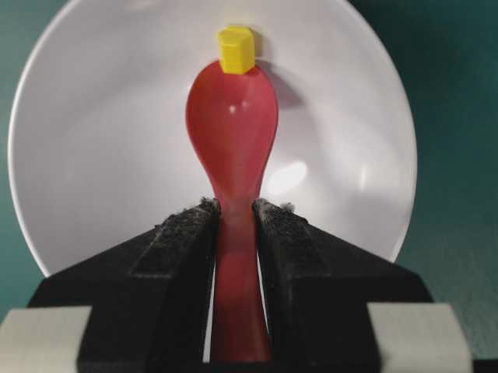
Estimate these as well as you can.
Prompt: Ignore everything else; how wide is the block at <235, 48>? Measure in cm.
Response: Best guess: 1.3 cm.

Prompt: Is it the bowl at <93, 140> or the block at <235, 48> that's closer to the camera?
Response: Should be the block.

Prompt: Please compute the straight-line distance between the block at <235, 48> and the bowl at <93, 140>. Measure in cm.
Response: roughly 7.8 cm

